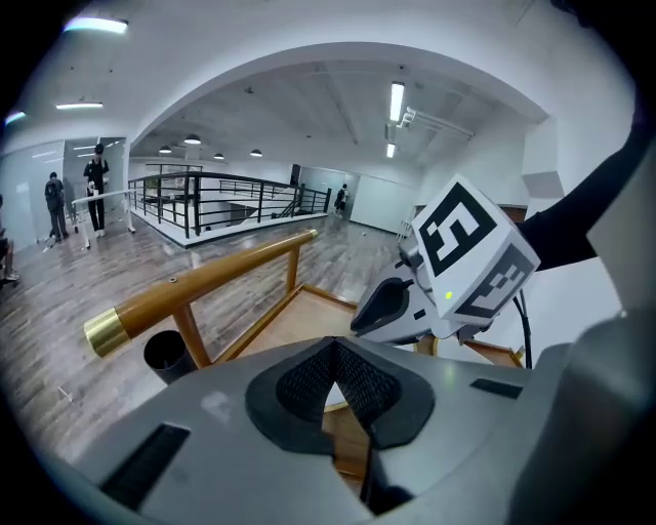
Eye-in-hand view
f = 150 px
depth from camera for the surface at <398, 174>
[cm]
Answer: 528.9 cm.
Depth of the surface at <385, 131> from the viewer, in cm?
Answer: 299.1 cm.
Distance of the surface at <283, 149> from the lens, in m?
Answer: 5.544 m.
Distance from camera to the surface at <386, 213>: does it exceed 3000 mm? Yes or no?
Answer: Yes.
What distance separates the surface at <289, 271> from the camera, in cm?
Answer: 33.2 cm.
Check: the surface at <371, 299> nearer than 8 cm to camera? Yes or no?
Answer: No.
